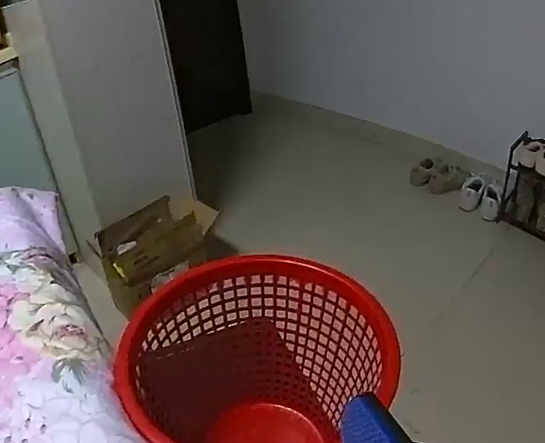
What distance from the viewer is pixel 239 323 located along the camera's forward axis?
42.7 cm

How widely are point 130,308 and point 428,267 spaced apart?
913 mm

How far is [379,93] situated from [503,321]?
1.227 m

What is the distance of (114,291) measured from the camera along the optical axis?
1.231 metres

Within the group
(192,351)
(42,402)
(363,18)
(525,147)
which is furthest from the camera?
(363,18)

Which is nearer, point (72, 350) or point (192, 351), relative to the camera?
point (72, 350)

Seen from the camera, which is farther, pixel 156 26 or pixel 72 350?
pixel 156 26

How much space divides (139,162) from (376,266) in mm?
772

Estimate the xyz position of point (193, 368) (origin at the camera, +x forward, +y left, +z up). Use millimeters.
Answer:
(421, 73, -139)

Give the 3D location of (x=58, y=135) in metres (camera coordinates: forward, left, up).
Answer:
(1.144, 0.562, 0.244)

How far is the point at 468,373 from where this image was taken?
1.072 metres

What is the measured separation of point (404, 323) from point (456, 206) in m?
0.678

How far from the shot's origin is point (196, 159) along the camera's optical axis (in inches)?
83.28

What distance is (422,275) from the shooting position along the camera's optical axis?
4.541 feet

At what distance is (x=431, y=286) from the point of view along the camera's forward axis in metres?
1.344

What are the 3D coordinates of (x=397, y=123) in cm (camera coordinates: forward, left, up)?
(209.0, -59.4, 45.5)

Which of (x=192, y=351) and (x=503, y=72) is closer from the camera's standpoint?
(x=192, y=351)

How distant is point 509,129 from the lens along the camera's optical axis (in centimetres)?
168.3

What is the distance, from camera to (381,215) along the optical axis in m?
1.668

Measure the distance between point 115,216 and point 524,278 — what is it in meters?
1.282

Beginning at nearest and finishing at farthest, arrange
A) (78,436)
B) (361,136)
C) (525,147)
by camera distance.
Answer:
(78,436) < (525,147) < (361,136)

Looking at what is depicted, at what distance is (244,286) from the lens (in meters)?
0.412

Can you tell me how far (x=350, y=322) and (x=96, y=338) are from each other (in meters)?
0.207
